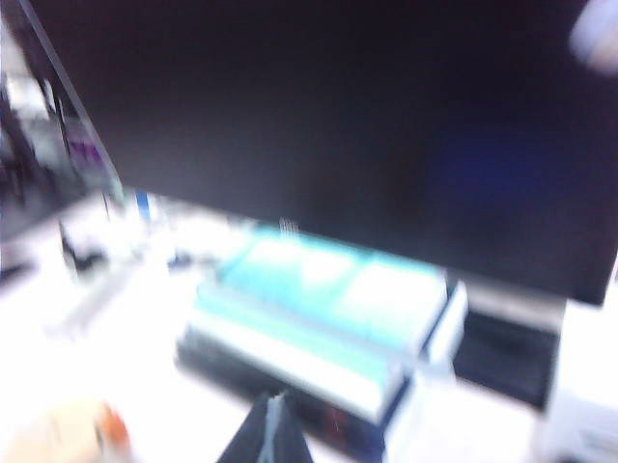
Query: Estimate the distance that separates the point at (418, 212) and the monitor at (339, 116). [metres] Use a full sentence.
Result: The vector from the point at (418, 212) to the monitor at (339, 116) has a length of 0.093 meters.
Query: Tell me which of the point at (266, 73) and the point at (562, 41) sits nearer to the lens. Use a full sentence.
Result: Checking the point at (266, 73) against the point at (562, 41), the one with less depth is the point at (562, 41).
